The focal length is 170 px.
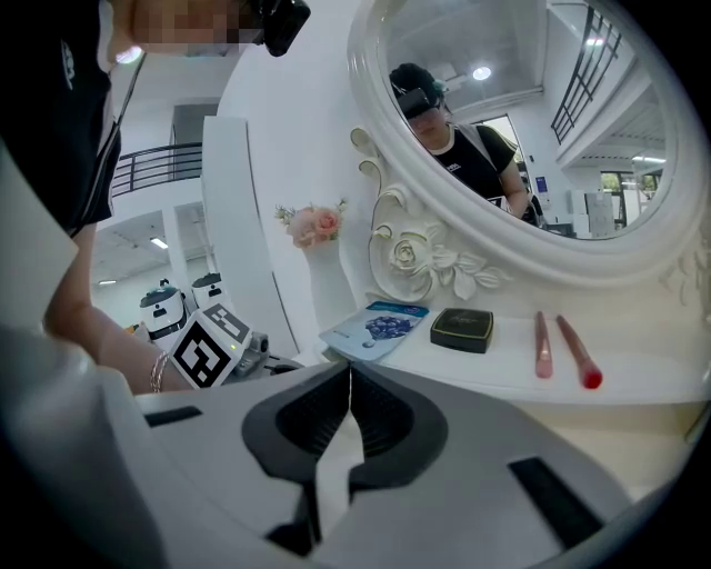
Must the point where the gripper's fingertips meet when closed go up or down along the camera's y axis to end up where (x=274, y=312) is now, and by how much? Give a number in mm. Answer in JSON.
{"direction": "down", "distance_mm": 123}

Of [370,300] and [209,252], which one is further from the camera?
[209,252]

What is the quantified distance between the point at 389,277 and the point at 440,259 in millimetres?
98

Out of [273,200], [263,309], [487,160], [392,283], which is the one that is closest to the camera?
[487,160]

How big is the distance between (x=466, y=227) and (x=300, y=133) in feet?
1.57

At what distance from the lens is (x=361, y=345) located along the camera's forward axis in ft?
0.67

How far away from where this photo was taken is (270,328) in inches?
33.79

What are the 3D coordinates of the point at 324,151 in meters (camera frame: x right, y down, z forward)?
(-0.064, -0.292, 0.319)

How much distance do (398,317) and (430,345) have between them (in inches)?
3.14

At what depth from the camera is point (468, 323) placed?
0.551 feet

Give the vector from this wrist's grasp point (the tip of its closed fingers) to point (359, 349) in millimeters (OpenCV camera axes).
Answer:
(14, 31, 90)

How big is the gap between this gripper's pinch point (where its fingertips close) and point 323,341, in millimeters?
140

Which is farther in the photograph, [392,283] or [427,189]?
[392,283]

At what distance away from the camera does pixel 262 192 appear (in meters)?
0.69

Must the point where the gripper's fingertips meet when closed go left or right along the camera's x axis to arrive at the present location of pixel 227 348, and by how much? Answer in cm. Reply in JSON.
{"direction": "left", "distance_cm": 10.5}

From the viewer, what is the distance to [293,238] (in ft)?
1.00

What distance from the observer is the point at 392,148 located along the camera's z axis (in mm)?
200

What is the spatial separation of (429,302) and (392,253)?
9.9 centimetres

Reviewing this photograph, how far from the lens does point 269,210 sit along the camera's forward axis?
685 millimetres

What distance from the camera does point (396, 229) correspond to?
0.851 ft

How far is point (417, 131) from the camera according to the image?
0.19 meters

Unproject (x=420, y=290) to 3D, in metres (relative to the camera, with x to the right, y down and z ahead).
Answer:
(0.107, 0.015, 0.256)

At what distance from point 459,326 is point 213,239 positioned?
0.95 meters

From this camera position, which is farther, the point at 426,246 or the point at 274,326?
the point at 274,326

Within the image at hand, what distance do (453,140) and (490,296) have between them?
0.22 m

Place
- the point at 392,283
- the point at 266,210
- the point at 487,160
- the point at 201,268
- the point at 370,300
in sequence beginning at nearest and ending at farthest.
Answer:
the point at 487,160, the point at 392,283, the point at 370,300, the point at 266,210, the point at 201,268

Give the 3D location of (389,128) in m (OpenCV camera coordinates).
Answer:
(0.053, -0.223, 0.191)
